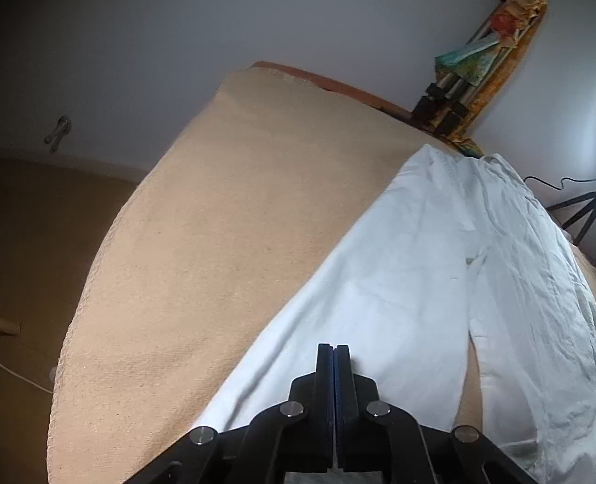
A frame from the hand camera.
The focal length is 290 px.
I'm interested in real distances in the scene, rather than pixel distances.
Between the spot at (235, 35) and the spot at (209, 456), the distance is 50.5cm.
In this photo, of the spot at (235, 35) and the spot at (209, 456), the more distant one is the spot at (235, 35).
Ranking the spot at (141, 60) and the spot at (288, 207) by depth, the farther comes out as the spot at (141, 60).
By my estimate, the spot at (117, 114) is 48.1cm from the camera.
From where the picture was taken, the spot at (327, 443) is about 5.8cm away.
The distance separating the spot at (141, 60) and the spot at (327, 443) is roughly 59.8cm.
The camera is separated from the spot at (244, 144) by 21.8cm.
